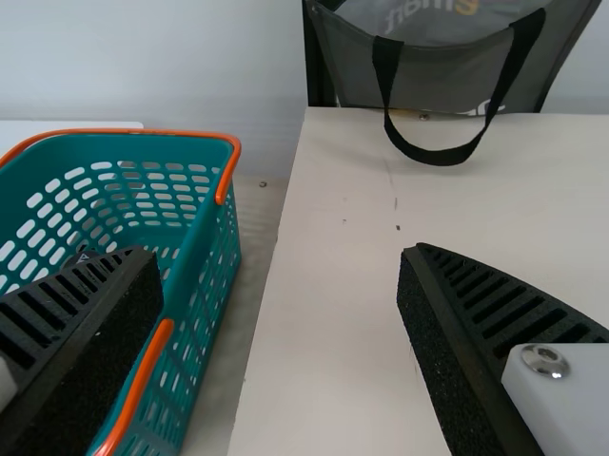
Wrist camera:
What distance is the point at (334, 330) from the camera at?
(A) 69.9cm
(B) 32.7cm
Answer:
B
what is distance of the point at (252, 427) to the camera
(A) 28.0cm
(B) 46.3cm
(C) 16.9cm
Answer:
A
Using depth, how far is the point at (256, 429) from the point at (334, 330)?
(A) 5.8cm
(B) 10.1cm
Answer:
B
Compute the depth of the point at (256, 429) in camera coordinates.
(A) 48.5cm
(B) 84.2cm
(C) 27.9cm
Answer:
C
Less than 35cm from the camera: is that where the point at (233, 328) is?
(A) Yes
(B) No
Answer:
B
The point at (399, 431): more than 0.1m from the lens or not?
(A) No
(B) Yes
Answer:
B
